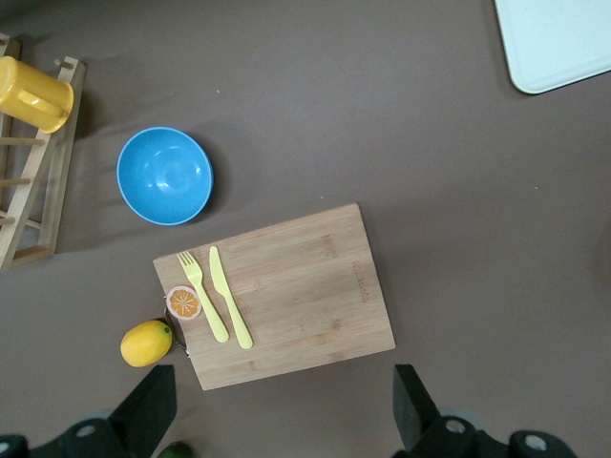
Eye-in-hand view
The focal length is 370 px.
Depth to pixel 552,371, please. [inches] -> About 22.8 inches.
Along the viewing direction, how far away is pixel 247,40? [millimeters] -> About 515 millimeters.
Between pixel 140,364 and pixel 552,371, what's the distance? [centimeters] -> About 64.7 centimeters.
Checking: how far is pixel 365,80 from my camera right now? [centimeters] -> About 51.4 centimeters.
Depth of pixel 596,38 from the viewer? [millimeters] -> About 480 millimeters.
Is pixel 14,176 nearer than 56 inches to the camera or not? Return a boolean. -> True
